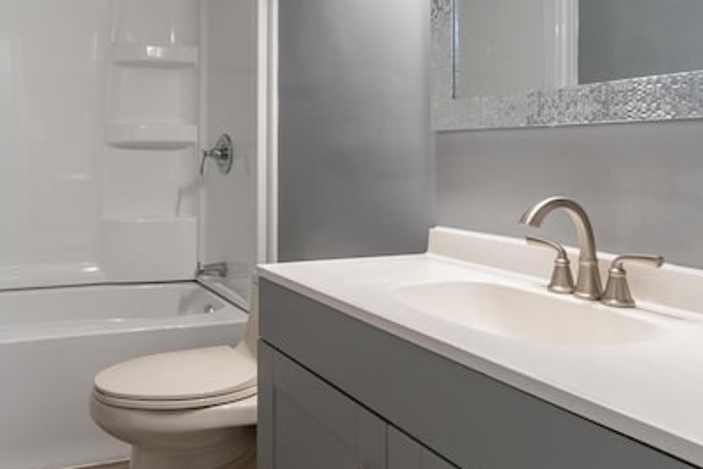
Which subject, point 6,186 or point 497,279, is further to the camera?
point 6,186

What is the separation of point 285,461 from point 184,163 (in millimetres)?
2320

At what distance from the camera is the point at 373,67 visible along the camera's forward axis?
81.3 inches

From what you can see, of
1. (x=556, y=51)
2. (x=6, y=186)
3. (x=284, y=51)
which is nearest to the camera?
(x=556, y=51)

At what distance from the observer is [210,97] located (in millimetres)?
3408

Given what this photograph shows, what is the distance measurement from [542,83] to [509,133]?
0.14 m

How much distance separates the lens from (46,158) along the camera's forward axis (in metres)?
3.34

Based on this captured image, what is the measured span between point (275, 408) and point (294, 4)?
57.9 inches

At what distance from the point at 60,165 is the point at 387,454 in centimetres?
268

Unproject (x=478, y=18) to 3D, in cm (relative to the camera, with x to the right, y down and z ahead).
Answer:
(28, -47, 167)

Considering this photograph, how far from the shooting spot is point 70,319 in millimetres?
3332

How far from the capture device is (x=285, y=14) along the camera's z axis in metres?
2.57

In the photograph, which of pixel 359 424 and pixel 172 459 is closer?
pixel 359 424

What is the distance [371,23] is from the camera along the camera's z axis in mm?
2069

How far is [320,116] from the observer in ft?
7.73

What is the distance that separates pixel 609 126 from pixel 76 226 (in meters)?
2.69

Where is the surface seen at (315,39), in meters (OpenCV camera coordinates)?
(-0.11, -0.61, 2.38)

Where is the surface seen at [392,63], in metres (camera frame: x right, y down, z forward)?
(0.11, -0.45, 1.98)

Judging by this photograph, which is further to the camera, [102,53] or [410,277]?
[102,53]

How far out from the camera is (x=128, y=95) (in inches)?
137

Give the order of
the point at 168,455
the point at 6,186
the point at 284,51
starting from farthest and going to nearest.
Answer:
the point at 6,186 → the point at 284,51 → the point at 168,455

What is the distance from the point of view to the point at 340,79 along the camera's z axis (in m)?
2.23

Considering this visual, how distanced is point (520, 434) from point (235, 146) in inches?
92.7
